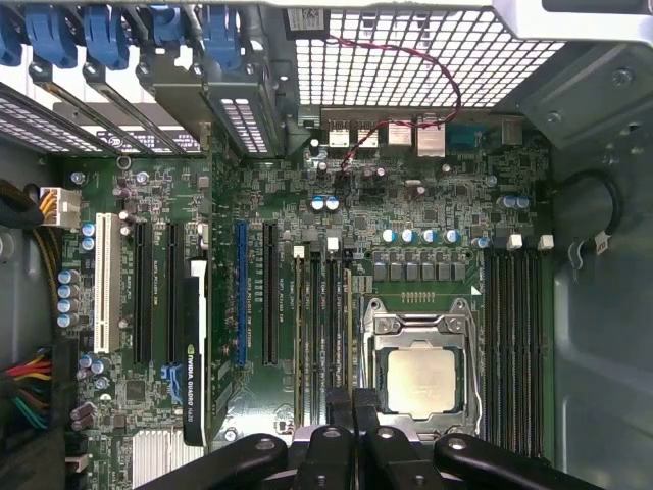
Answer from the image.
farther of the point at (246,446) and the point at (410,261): The point at (410,261)
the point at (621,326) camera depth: 211 millimeters
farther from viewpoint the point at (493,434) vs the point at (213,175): The point at (493,434)
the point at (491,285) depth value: 262 millimeters
